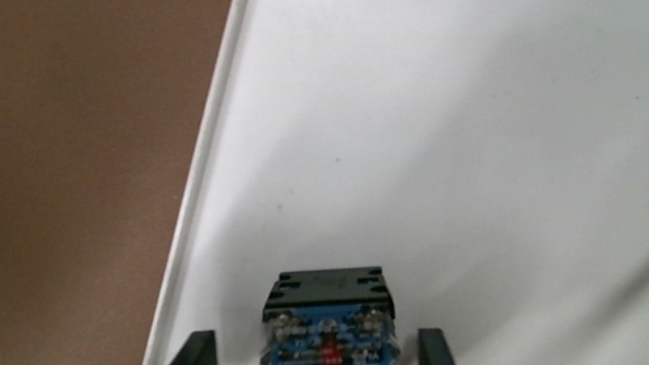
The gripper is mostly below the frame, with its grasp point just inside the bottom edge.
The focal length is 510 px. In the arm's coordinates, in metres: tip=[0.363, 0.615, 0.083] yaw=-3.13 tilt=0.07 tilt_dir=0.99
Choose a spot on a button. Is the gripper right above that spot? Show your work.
Button: pixel (327, 352)
Where the gripper would land: (316, 349)
Offset right in the picture ~ 0.006 m
Offset up in the picture ~ 0.015 m
Picture right, in the arm's axes = (cos(yaw), sin(yaw)) = (cos(-3.13), sin(-3.13)) = (-1.000, -0.012)
Picture up, in the arm's axes = (-sin(yaw), cos(yaw)) = (0.012, -1.000)
Move = offset right * picture right + offset up * picture up = 0.006 * (-1.000, -0.012) + 0.015 * (0.012, -1.000) = (-0.006, -0.015) m
Goal = tip + move = (0.363, 0.615) + (-0.006, -0.015) = (0.357, 0.600) m
Length of the move = sqrt((-0.006)**2 + (-0.015)**2) = 0.016 m
Lined up (within 0.02 m)? 0.016 < 0.02, so yes
